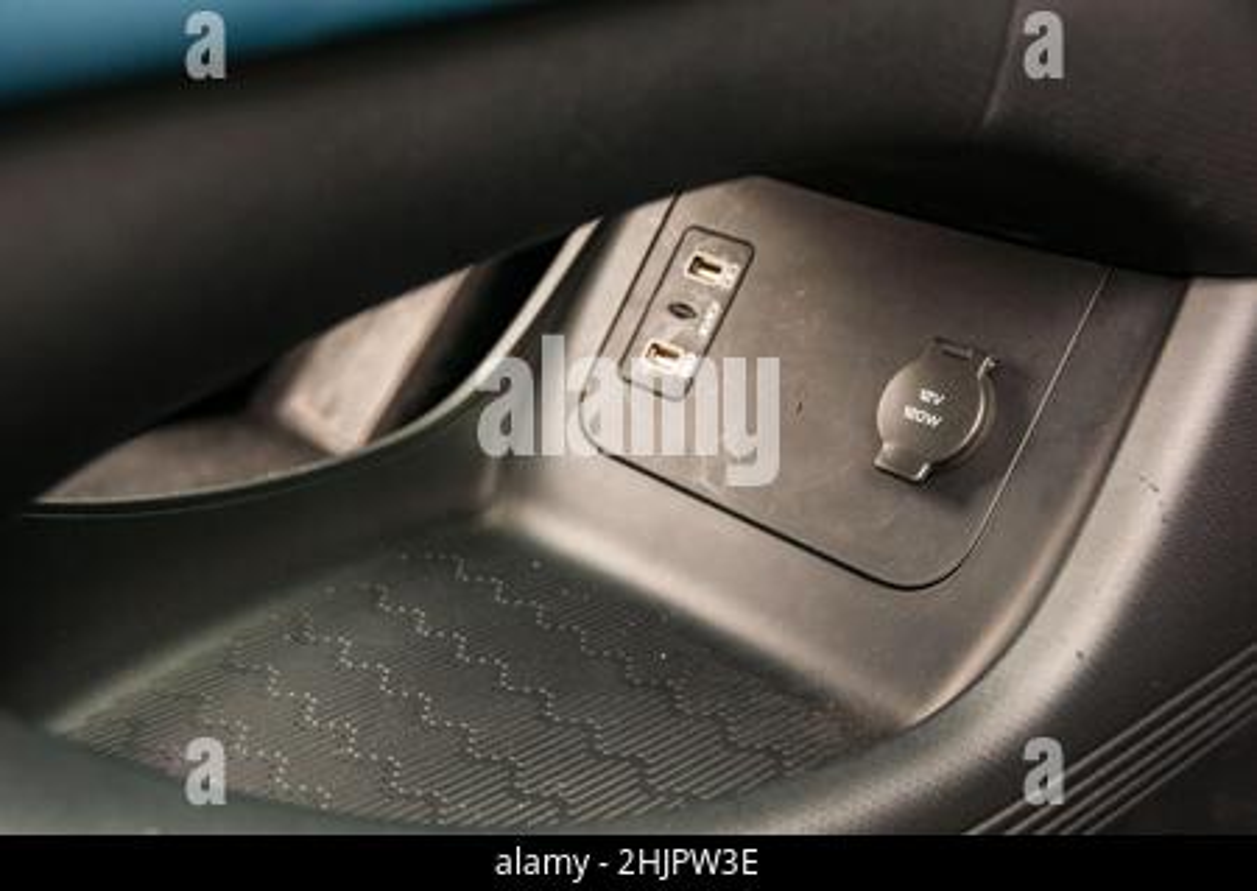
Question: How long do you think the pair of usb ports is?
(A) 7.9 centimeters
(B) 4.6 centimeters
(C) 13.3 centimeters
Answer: B

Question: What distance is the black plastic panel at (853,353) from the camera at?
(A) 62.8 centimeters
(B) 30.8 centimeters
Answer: A

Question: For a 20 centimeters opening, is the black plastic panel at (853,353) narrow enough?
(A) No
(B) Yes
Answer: B

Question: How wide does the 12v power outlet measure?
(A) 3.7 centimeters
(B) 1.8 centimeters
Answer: A

